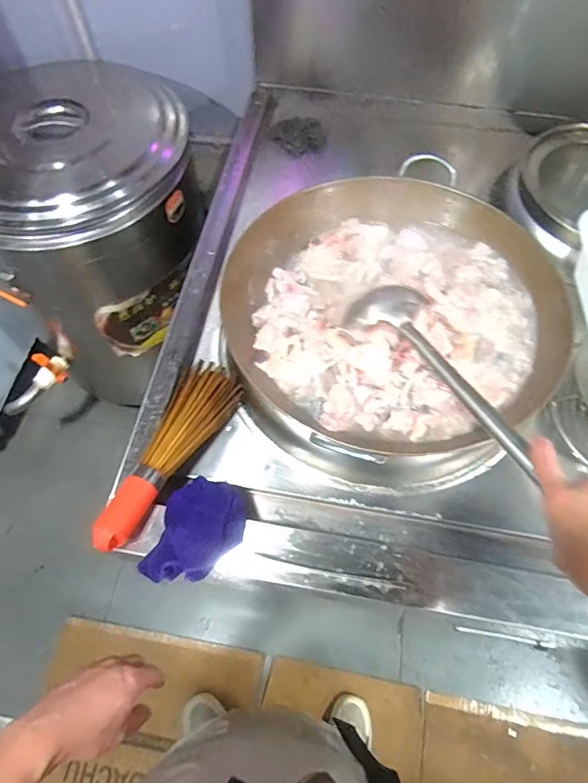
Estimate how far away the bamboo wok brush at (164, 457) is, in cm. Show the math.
Edge pixels: (224, 369), (102, 552)
Real span parallel to the image plane: about 31.8 cm
Span in the image = sqrt((224 - 102)^2 + (552 - 369)^2) = 220 px
Focal length: about 490 px
Depth = focal length * real span / span in the image = 490 * 31.8 / 220 = 70.8 cm
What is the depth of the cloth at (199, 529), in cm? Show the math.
Edge pixels: (204, 477), (155, 582)
Real span parallel to the image plane: about 15.3 cm
Span in the image = sqrt((204 - 155)^2 + (582 - 477)^2) = 116 px
Depth = focal length * real span / span in the image = 490 * 15.3 / 116 = 64.6 cm
